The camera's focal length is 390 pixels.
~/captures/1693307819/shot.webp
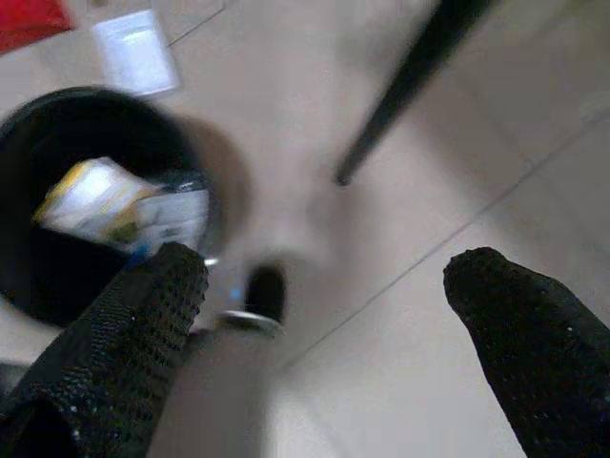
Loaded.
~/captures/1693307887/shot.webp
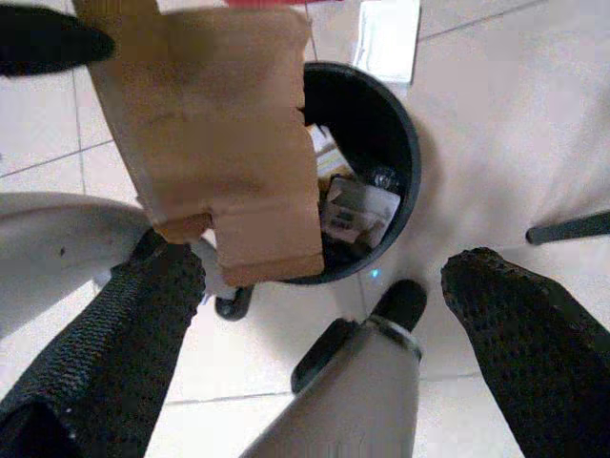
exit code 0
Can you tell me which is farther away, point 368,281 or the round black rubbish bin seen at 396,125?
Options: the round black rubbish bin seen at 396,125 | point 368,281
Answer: point 368,281
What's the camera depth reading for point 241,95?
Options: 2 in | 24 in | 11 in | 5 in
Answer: 11 in
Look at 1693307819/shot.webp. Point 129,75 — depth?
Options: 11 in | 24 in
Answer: 24 in
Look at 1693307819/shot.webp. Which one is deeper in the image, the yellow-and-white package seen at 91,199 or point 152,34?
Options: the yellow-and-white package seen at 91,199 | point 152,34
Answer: point 152,34
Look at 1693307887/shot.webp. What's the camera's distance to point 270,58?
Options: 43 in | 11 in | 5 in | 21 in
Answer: 11 in
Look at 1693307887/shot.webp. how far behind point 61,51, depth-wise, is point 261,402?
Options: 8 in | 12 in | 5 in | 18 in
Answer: 18 in
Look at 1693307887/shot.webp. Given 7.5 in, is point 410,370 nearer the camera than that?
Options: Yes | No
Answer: No
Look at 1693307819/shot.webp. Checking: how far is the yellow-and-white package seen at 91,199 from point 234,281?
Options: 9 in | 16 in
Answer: 9 in
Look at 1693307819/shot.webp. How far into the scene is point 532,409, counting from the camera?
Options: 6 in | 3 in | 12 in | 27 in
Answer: 3 in
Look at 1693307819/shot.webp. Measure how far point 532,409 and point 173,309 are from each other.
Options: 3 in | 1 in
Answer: 3 in
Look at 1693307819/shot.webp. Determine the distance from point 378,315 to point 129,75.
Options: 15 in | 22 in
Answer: 22 in
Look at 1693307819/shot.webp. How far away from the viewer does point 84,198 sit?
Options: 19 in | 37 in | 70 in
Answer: 19 in
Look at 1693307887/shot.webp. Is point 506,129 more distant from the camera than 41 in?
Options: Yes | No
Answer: No
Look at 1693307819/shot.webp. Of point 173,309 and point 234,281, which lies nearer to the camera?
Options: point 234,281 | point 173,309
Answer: point 173,309
